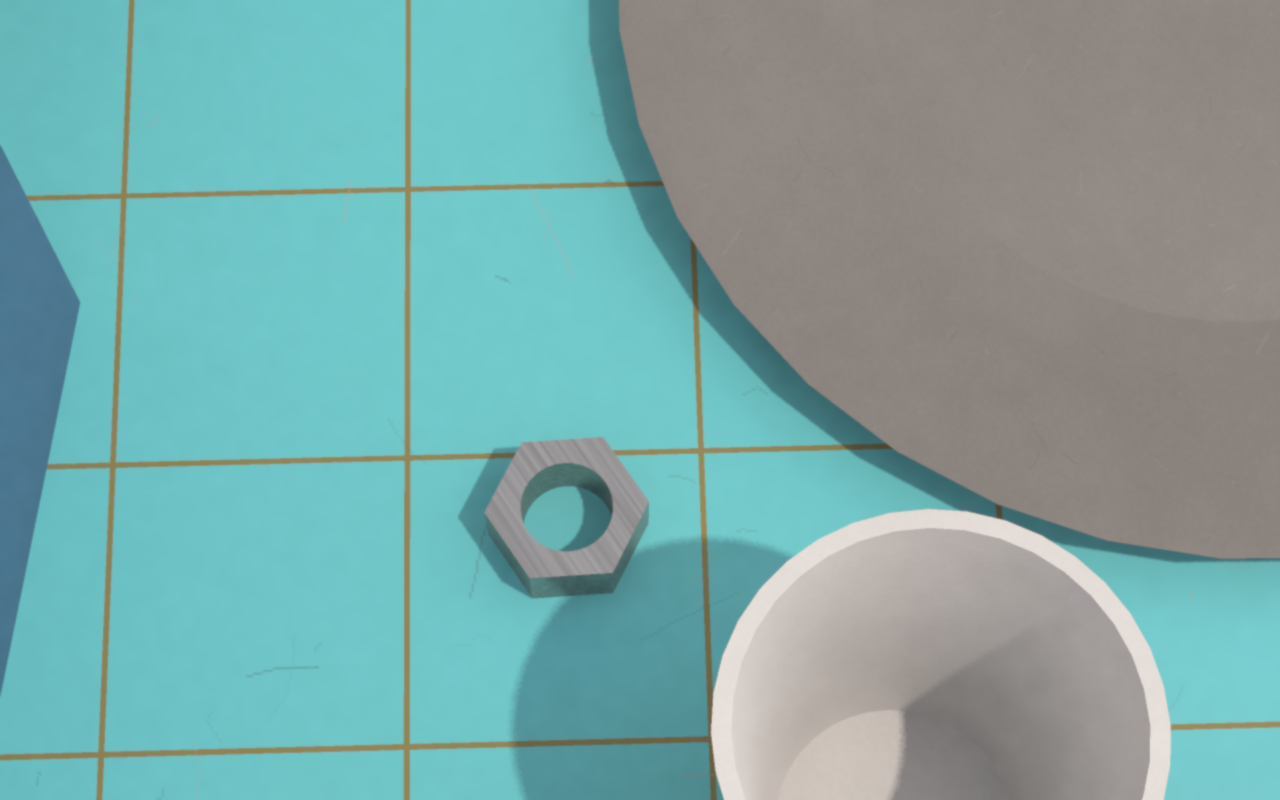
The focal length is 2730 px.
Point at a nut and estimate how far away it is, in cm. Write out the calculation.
Pixel: (551, 473)
Opposite edges: (486, 523), (648, 512)
Size in the image = sqrt((648 - 486)**2 + (523 - 512)**2) = 162 px
Physical size ~ 2.9 cm
Depth = focal length * physical size / size in the image = 2730 * 2.9 / 162 = 48.9 cm
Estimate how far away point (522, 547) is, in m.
0.49
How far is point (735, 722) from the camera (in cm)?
41.4
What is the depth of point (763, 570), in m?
0.50
